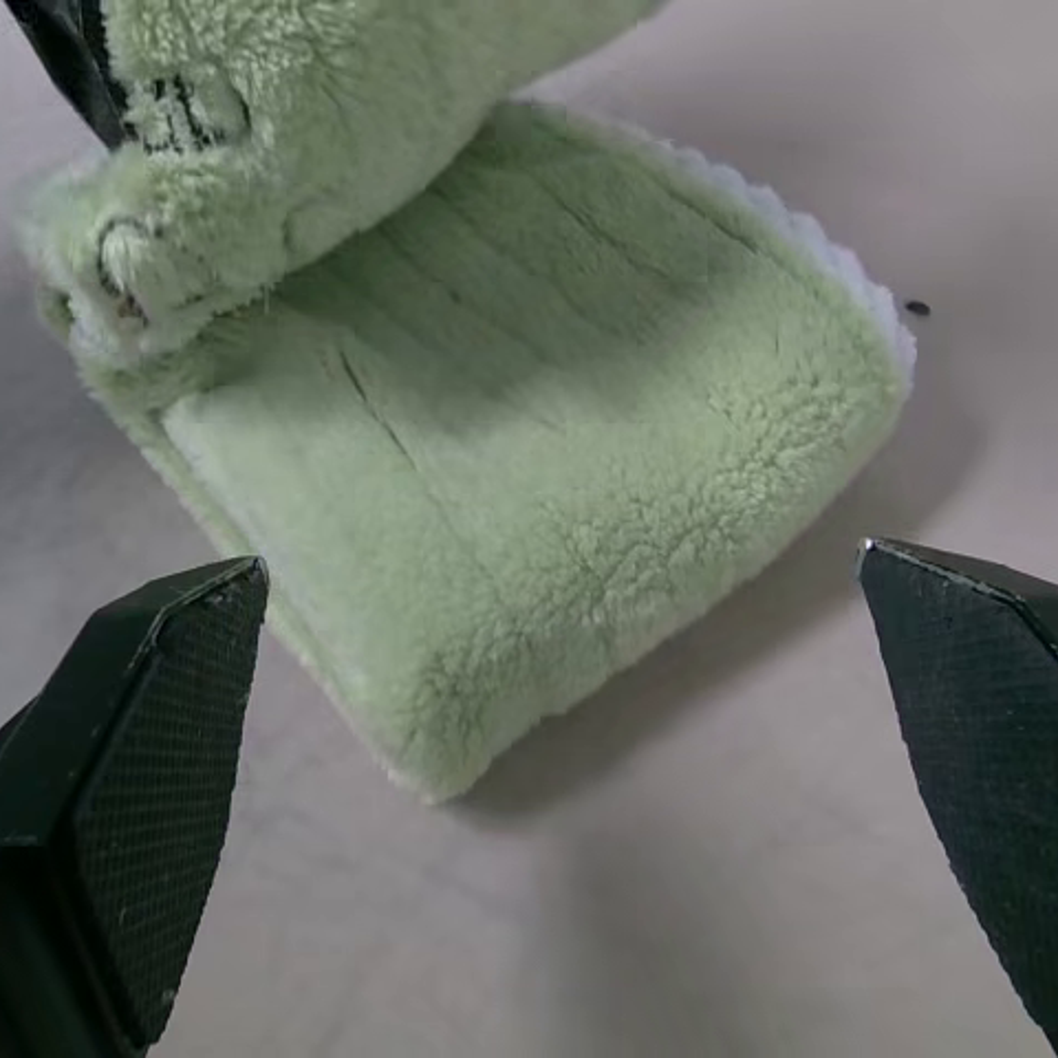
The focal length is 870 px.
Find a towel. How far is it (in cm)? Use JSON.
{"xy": [538, 441], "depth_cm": 14.4}
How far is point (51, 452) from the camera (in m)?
0.196
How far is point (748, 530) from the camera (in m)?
0.142
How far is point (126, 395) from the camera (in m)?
0.158
